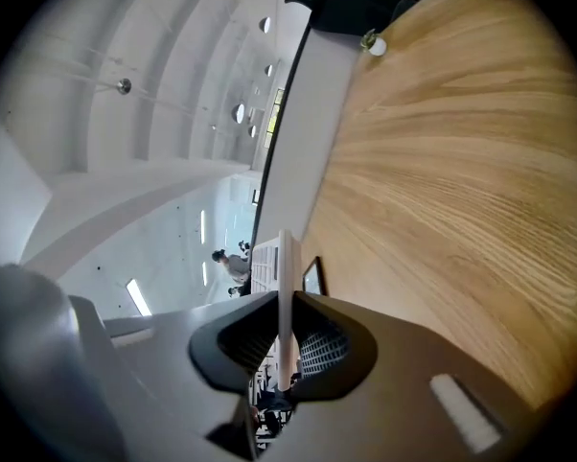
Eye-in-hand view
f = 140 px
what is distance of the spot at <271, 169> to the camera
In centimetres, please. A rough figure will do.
61 cm

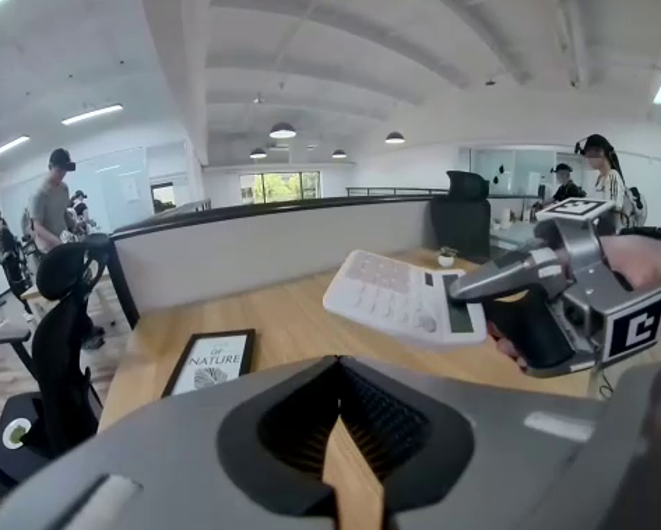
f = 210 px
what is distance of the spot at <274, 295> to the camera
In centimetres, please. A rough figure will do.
65 cm

